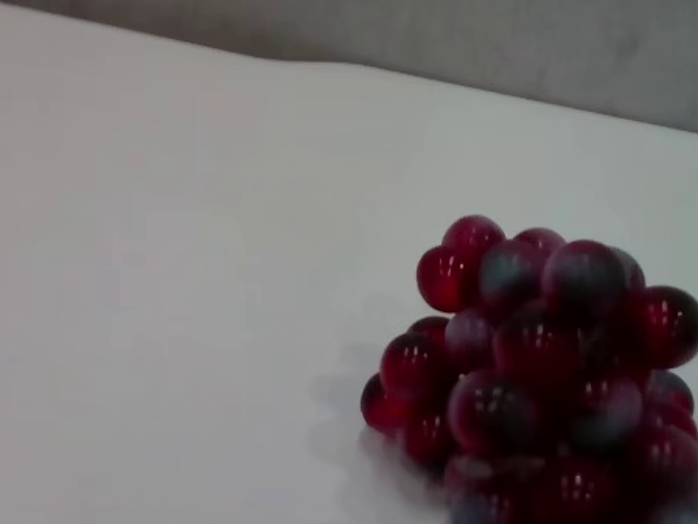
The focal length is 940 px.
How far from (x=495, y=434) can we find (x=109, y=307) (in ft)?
0.50

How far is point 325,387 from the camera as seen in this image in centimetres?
29.5

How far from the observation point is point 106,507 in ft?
0.82

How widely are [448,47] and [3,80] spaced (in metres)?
0.22

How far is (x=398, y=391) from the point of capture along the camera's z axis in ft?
0.82

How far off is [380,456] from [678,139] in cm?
28.5

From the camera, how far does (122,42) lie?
482 millimetres

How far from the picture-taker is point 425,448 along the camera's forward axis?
0.25 metres

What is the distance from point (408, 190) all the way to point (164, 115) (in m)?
0.12

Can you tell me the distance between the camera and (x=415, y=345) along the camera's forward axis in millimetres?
252

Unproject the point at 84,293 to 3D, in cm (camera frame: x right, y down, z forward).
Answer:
(-8.7, 1.0, 31.8)

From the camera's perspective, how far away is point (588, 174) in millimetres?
433

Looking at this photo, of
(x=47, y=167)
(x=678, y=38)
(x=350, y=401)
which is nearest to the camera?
(x=350, y=401)

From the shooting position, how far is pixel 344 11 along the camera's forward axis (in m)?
0.50

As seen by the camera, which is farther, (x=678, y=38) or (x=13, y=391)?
(x=678, y=38)

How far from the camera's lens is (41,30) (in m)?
0.48

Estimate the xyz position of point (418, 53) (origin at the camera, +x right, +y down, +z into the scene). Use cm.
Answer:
(3.7, -11.1, 49.9)

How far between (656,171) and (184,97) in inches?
8.89

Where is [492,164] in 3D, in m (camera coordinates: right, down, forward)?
(0.066, -0.045, 0.430)

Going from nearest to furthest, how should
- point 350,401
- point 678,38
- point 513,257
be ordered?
point 513,257
point 350,401
point 678,38

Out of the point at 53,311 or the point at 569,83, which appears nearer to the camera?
the point at 53,311

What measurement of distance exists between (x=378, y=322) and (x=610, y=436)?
0.410 ft

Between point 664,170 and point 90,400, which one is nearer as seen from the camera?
point 90,400
